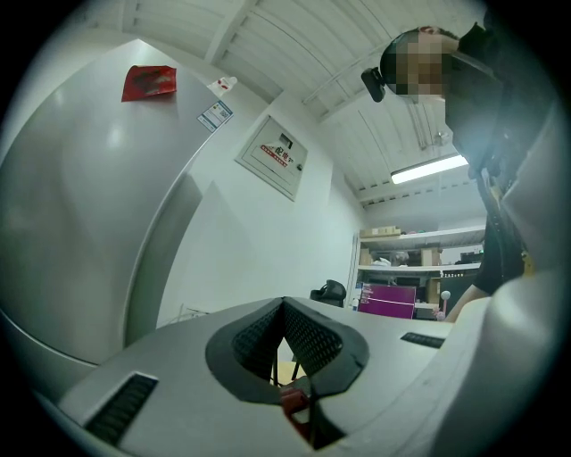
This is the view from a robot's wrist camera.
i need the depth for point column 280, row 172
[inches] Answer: From the lens, point column 280, row 172 is about 35.1 inches away.
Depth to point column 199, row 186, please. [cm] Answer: The distance between the lens and point column 199, row 186 is 74.4 centimeters.
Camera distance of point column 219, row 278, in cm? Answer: Point column 219, row 278 appears at a camera distance of 58.4 centimeters.
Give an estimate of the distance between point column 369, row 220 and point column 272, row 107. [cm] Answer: Between point column 369, row 220 and point column 272, row 107, the distance is 263.5 centimeters.
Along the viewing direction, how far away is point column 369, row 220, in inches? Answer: Seen from the camera, point column 369, row 220 lies at a depth of 100.3 inches.
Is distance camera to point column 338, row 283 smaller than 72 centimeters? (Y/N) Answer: N
